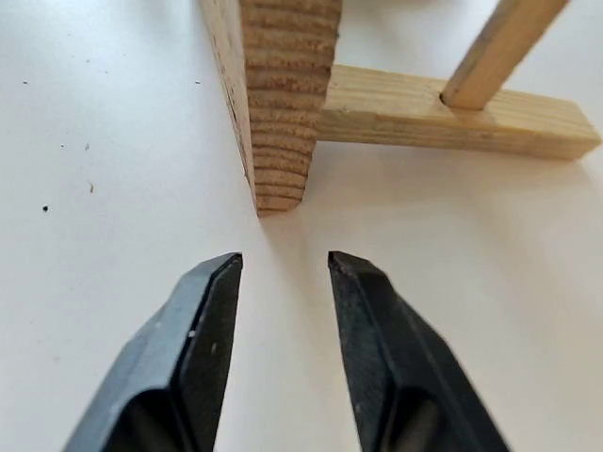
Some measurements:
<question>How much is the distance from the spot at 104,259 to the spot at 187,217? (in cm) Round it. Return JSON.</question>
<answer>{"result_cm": 4}</answer>
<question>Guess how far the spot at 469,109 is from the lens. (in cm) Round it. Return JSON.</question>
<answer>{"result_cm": 15}</answer>
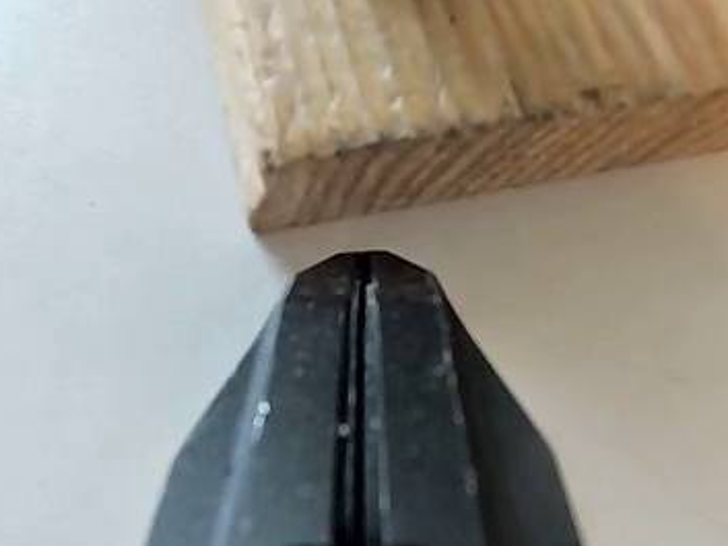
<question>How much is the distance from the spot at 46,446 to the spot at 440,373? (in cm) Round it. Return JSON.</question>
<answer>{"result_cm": 6}</answer>
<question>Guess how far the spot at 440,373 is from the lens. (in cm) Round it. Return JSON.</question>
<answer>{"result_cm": 7}</answer>
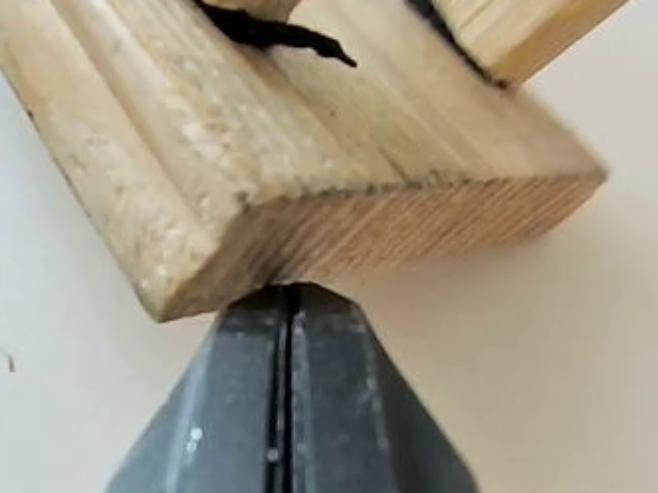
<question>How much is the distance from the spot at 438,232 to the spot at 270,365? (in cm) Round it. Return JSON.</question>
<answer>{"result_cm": 5}</answer>
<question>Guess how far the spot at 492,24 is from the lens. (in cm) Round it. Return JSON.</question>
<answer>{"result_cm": 14}</answer>
